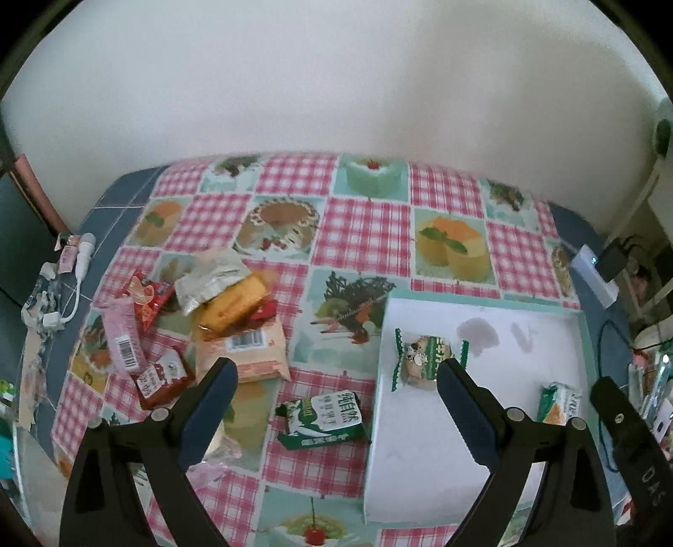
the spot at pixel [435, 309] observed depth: 27 cm
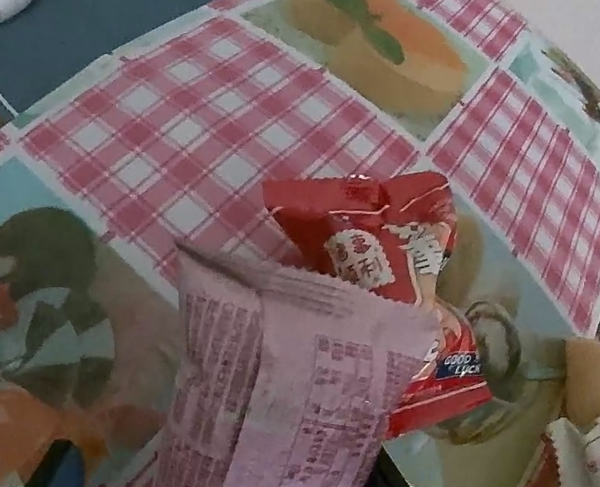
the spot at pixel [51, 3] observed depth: 19 cm
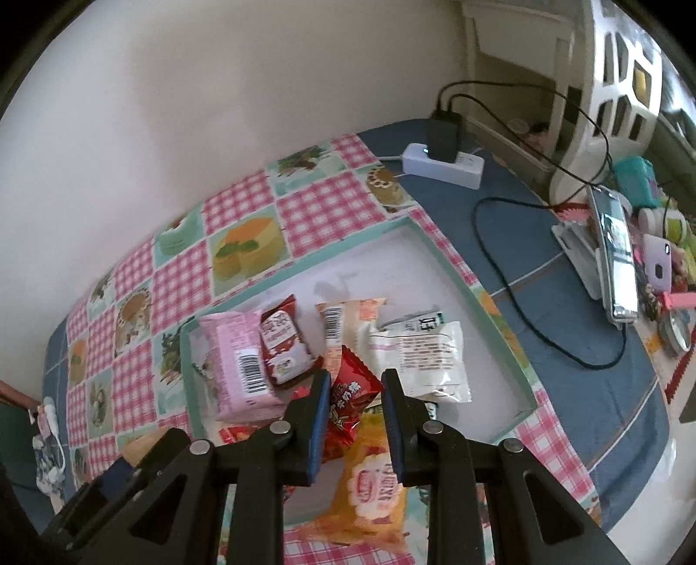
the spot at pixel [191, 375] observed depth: 25 cm
